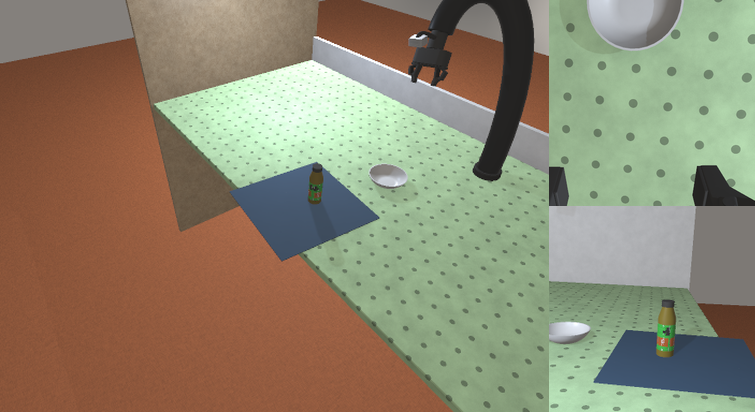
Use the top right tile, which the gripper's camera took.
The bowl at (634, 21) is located 31.8 cm from the end effector's fingertips.
